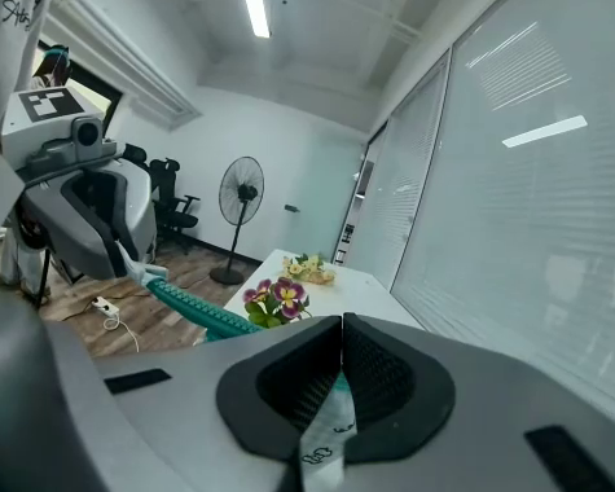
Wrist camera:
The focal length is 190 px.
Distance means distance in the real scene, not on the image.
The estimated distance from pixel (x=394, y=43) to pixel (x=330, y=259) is 315 centimetres.
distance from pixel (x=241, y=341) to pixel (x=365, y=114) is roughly 334 centimetres
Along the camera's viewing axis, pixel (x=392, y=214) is 110 centimetres out.
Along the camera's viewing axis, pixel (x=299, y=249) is 290 centimetres out.
